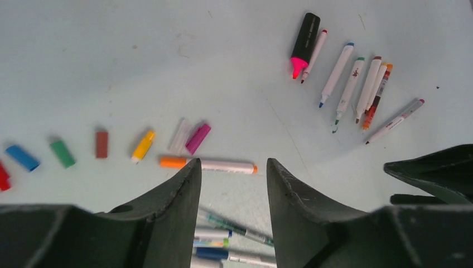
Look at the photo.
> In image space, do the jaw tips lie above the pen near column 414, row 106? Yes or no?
No.
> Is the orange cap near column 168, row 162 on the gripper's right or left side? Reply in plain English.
Left!
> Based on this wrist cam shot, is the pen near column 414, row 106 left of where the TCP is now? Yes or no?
no
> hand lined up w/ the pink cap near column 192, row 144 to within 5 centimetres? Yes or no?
no
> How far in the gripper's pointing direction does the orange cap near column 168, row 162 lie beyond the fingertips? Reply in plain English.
It's 7.6 centimetres.
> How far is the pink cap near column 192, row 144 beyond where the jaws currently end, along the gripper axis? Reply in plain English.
9.6 centimetres in the pointing direction.
